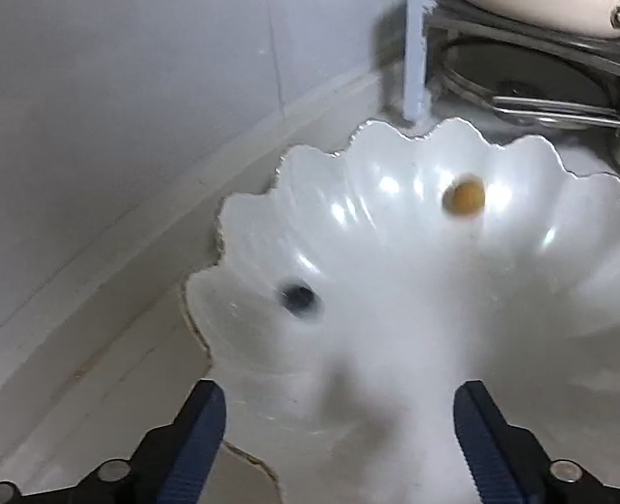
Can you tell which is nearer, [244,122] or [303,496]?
[303,496]

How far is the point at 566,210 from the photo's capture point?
0.256 meters

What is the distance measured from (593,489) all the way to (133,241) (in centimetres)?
27.1

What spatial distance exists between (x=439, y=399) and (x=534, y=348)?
2.74 inches

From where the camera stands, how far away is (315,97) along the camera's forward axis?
1.199ft

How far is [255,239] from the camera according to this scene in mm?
241

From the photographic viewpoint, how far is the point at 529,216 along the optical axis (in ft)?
0.893

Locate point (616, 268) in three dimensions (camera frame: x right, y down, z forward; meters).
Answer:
(0.197, 0.008, 0.222)

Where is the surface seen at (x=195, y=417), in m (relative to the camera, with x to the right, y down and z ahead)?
(-0.027, 0.037, 0.089)

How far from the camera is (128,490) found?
65 mm

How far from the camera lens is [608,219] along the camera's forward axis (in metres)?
0.231

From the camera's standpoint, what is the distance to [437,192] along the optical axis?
28.9cm

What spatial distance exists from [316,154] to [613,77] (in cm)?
34.7

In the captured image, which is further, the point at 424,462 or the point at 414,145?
the point at 414,145

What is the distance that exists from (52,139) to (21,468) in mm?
201

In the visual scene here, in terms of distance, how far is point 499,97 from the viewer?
1.005 feet

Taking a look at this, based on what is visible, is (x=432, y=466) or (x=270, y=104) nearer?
(x=432, y=466)

